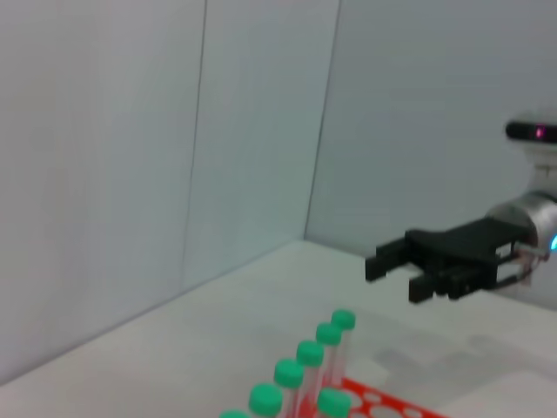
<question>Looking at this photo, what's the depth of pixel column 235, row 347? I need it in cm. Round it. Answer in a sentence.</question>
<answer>The distance between the camera and pixel column 235, row 347 comes out to 60 centimeters.</answer>
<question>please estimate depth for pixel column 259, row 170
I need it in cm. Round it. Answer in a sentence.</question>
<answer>In camera coordinates, pixel column 259, row 170 has a depth of 83 centimeters.</answer>
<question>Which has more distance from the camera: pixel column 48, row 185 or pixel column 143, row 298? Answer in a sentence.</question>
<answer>In terms of distance to the camera, between pixel column 143, row 298 and pixel column 48, row 185 the larger belongs to pixel column 143, row 298.</answer>
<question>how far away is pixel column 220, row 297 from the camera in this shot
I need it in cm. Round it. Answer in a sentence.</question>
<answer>The distance from the camera to pixel column 220, row 297 is 73 centimeters.</answer>
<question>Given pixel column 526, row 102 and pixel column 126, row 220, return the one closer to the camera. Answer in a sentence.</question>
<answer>Of pixel column 526, row 102 and pixel column 126, row 220, the camera is closer to pixel column 126, row 220.</answer>
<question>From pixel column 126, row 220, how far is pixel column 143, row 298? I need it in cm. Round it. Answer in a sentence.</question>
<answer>The distance of pixel column 126, row 220 from pixel column 143, row 298 is about 11 centimeters.</answer>
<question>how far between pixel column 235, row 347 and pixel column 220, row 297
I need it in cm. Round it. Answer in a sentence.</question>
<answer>The straight-line distance between pixel column 235, row 347 and pixel column 220, row 297 is 14 centimeters.</answer>
